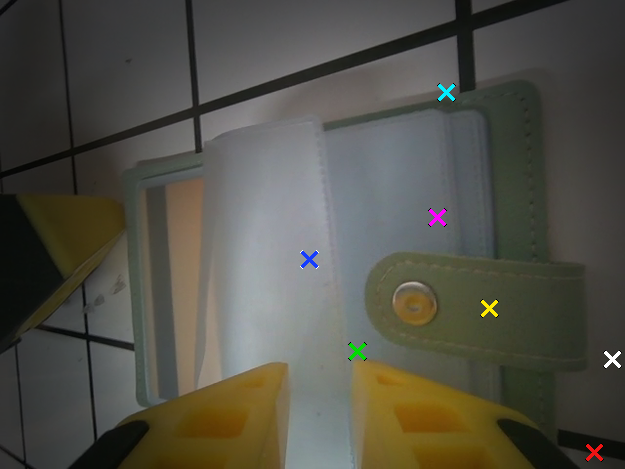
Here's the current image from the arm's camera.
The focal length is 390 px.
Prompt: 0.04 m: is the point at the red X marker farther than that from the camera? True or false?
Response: True.

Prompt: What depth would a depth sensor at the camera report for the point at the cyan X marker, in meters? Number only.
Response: 0.098

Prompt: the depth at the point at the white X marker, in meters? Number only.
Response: 0.083

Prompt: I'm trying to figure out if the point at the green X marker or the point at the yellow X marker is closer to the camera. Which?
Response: point at the yellow X marker

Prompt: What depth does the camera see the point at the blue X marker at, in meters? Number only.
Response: 0.102

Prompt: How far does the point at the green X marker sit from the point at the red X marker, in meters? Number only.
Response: 0.057

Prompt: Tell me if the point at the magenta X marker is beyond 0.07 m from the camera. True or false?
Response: True.

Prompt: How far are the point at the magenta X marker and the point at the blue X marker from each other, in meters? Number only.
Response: 0.034

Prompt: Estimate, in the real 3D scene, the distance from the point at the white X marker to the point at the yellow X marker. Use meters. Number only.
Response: 0.031

